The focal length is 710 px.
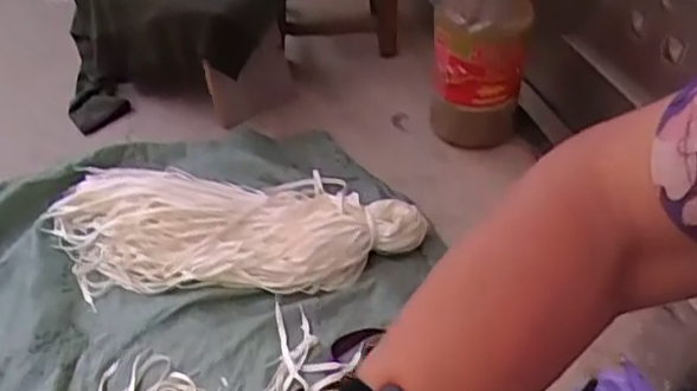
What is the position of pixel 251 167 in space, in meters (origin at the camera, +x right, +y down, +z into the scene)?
(-0.165, -0.048, 1.214)

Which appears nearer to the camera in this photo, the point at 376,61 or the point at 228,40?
the point at 228,40

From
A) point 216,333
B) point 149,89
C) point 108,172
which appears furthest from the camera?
point 149,89

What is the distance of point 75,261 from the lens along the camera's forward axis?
1031mm

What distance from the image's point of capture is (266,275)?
3.274 ft

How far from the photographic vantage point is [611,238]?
29.8 centimetres

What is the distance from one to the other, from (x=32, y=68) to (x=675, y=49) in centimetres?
123.5

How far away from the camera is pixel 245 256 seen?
40.07 inches

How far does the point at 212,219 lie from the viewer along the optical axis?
3.382 ft

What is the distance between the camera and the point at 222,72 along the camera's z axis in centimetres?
125.2

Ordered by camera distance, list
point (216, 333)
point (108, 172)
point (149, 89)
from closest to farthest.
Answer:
point (216, 333)
point (108, 172)
point (149, 89)

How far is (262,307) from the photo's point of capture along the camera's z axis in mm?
978

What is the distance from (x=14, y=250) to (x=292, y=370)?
1.530ft

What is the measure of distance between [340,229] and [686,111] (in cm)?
76.7

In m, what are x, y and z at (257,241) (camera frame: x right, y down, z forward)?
(-0.132, 0.066, 1.034)

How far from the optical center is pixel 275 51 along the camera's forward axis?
1402 mm

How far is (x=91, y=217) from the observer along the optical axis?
42.44 inches

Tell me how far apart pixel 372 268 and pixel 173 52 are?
0.529m

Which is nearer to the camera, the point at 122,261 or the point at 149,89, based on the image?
the point at 122,261

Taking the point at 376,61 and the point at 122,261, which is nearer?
the point at 122,261

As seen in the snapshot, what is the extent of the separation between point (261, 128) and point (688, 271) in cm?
111.2

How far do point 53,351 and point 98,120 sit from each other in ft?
1.794

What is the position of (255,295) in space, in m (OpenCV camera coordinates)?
(-0.130, 0.140, 0.992)
